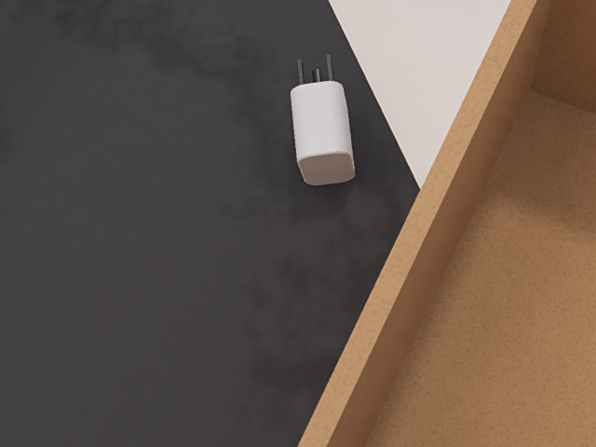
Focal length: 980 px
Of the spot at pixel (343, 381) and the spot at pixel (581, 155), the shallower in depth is the spot at pixel (343, 381).
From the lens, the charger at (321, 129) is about 0.401 metres away.
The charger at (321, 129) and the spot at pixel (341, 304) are 0.076 metres apart.
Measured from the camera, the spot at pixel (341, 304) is 0.419 metres away.
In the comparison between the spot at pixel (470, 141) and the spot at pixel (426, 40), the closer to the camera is the spot at pixel (470, 141).
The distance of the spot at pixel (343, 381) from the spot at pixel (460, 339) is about 0.127 metres.
